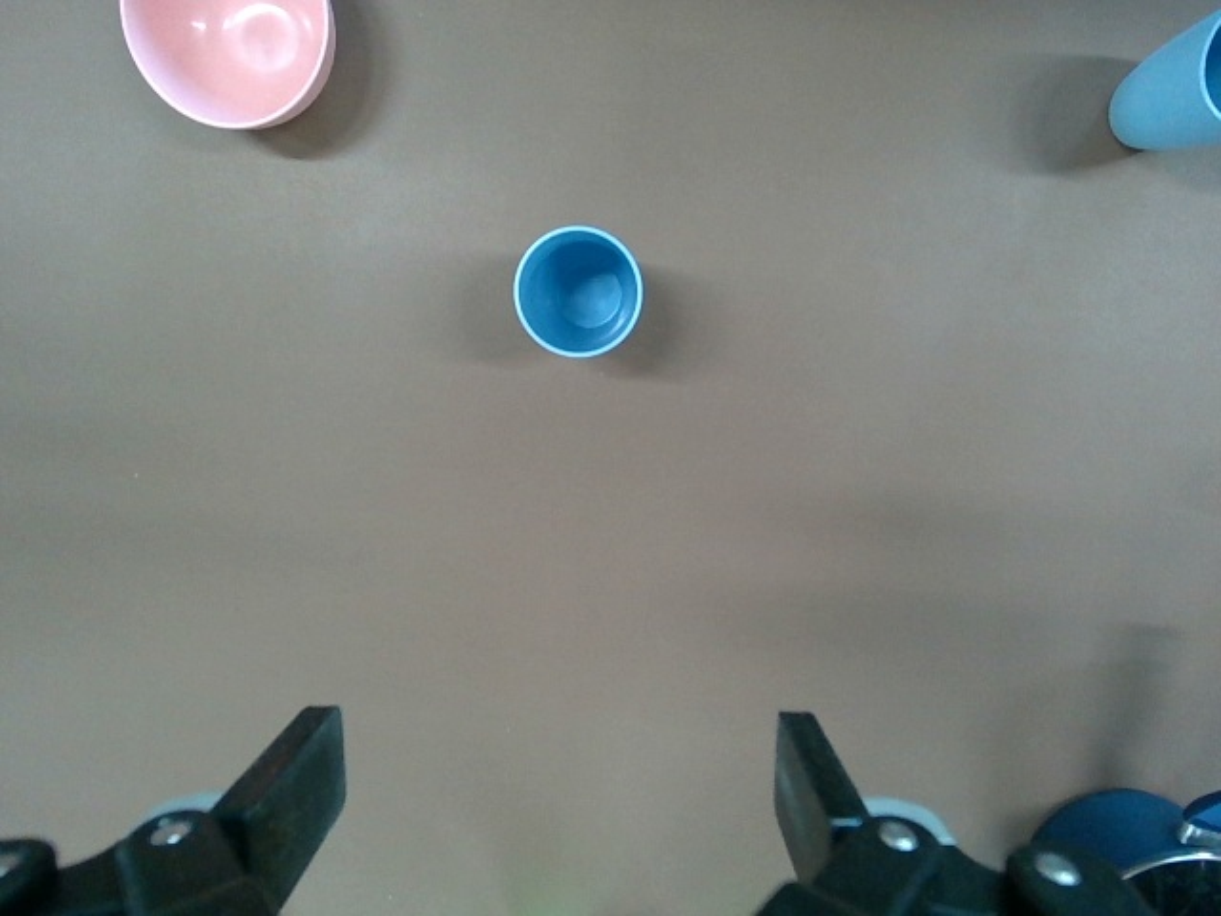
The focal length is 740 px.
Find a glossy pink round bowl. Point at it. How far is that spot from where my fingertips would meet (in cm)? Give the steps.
Where the fingertips would meet: pixel (566, 730), depth ≈ 16.4 cm
Glossy pink round bowl: pixel (239, 65), depth ≈ 51.2 cm
Forward = object depth − fingertip depth = 51.2 − 16.4 = 34.8 cm
Right of the fingertips ≈ -25.2 cm
Down from the fingertips ≈ -33.6 cm
Total distance = √(forward² + right² + down²) = √(34.8² + (-25.2)² + (-33.6)²) = 54.5 cm
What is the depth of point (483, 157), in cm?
53.4
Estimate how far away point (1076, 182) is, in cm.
52.4
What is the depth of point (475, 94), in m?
0.53
